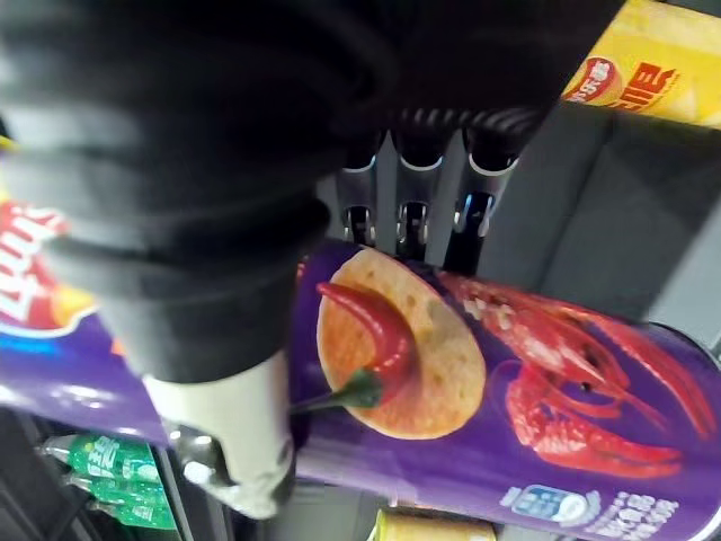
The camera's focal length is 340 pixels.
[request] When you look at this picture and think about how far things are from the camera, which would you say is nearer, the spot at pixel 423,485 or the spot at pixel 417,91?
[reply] The spot at pixel 417,91 sits closer.
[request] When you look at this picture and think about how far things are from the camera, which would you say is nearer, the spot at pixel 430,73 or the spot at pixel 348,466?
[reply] The spot at pixel 430,73 sits closer.
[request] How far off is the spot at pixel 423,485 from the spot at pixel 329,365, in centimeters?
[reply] It comes to 4.1 cm.
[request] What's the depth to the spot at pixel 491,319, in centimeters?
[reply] 10.0 cm from the camera.
